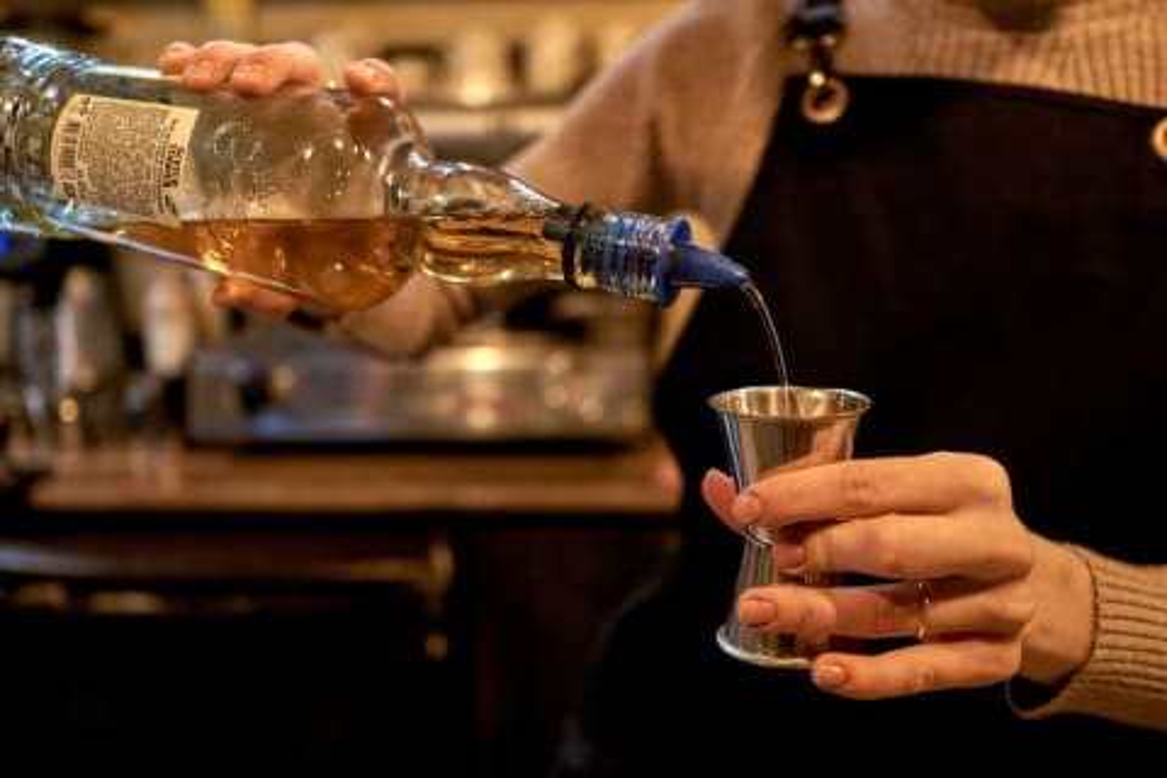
Q1. How wide should I open the fingers to get around the metal jigger? Tell me briefly.
A1. Just about 4.3 cm.

Q2. Figure out the length of the metal jigger. Tell me briefly.
A2. Roughly 10.7 cm.

Q3. i need the depth for the metal jigger
Tell me briefly.
A3. 69.0 cm or so.

